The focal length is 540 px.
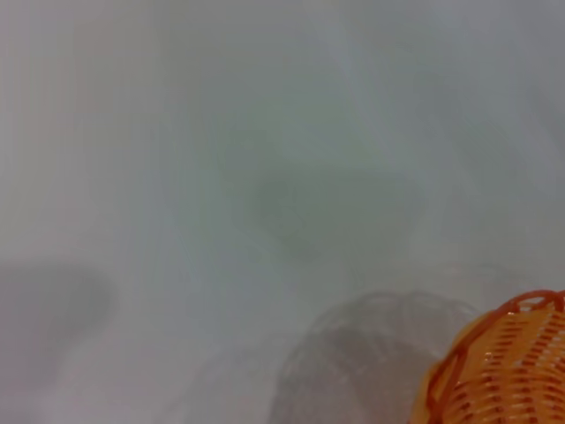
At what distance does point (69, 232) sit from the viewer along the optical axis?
0.212 m

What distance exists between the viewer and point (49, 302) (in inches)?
7.82

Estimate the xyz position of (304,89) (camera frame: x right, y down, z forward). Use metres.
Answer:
(0.015, -0.069, 0.297)

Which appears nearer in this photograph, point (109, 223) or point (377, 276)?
point (109, 223)

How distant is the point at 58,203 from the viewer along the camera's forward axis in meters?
0.215

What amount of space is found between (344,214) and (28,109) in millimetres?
152

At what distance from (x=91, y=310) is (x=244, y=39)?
0.553ft

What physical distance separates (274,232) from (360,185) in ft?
0.204

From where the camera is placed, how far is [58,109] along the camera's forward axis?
23.2cm

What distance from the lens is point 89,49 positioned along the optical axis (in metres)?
0.251

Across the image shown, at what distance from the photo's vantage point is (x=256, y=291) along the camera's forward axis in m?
0.234

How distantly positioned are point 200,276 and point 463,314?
0.461ft

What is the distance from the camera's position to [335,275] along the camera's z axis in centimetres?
25.5

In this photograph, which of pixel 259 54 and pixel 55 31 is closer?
pixel 55 31

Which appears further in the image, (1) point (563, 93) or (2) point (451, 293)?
(1) point (563, 93)

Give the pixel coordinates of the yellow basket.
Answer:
(503, 372)

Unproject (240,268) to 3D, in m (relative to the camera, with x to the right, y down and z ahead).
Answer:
(-0.016, 0.024, 0.235)

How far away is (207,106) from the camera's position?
26.5 cm
